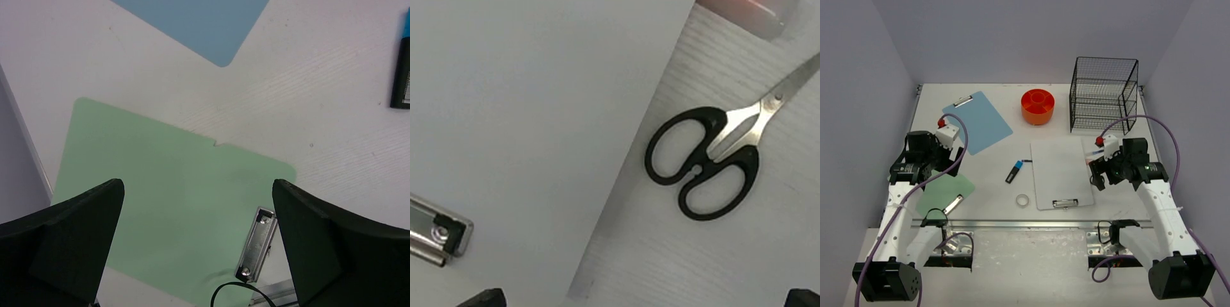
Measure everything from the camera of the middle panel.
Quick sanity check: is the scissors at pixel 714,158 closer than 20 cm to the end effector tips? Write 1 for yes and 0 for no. 1
